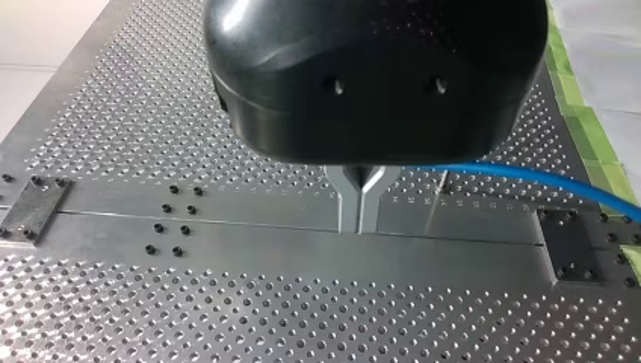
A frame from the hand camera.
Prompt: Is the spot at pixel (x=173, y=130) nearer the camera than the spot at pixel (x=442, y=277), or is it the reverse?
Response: spot at pixel (x=442, y=277)

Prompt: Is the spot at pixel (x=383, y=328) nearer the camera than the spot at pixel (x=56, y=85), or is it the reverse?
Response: spot at pixel (x=383, y=328)

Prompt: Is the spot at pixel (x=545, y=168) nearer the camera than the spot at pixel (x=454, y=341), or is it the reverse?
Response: spot at pixel (x=454, y=341)

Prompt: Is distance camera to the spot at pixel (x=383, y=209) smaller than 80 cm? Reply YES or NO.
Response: YES

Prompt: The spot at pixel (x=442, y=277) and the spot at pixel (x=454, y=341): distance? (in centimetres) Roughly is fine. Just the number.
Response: 7

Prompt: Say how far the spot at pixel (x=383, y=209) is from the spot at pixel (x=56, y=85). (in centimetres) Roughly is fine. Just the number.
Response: 54

